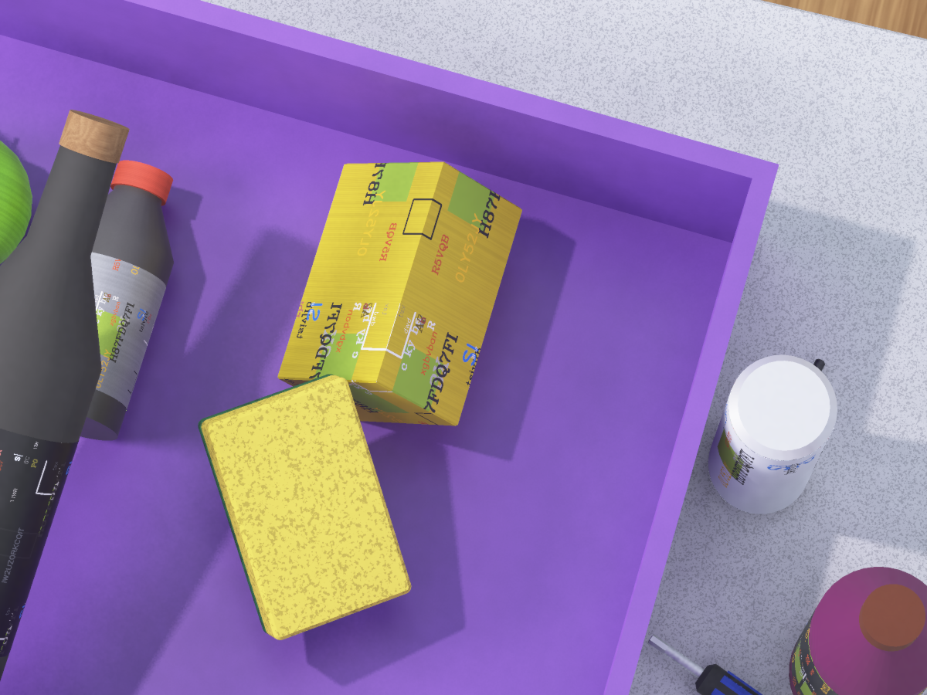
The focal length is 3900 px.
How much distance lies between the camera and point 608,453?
2022mm

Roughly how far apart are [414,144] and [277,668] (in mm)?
285

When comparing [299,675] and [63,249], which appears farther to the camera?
[299,675]

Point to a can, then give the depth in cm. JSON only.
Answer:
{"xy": [772, 434], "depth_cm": 189.1}

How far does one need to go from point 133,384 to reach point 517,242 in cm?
21.8

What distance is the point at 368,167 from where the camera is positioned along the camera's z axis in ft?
6.558

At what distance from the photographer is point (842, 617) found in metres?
1.870

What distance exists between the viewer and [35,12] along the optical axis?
6.619ft

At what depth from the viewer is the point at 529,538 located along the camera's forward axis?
2010mm

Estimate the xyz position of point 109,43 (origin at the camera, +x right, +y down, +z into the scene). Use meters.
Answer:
(-0.185, -0.158, 2.032)

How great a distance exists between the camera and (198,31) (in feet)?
6.459

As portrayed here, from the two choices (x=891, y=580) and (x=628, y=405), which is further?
(x=628, y=405)

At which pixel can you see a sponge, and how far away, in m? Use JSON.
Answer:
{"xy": [304, 506], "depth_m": 1.928}

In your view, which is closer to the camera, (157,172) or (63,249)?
(63,249)

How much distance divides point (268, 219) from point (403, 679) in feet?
0.836

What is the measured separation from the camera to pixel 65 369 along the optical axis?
184.9 cm

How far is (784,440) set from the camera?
1891mm

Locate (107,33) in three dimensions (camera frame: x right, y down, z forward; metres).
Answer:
(-0.184, -0.162, 2.016)

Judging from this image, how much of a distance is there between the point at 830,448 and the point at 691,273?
11.7cm
